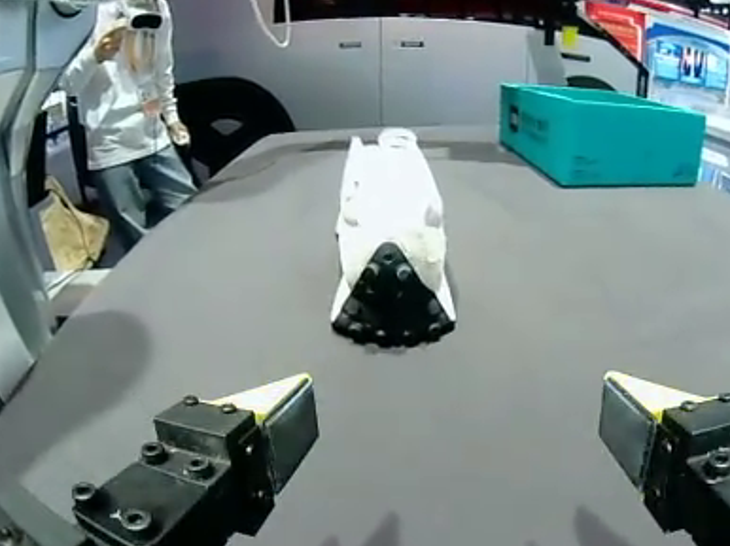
> Depth check: which is nearer the camera, pixel 469,119 or pixel 657,478?
pixel 657,478
> Tell me the distance between the camera and pixel 543,123. Give it in cm. No need to be exact. Leave out the unit.
60
> which of pixel 216,235 and pixel 454,72 does the camera see from farther away
pixel 454,72
> Estimate how far from the lens pixel 485,87 is. Give it in cm. No need to be exact. Leave out the unit.
253
> Find the depth of pixel 148,44. Give it in cm. No need to be exact. Leave out the unit.
118
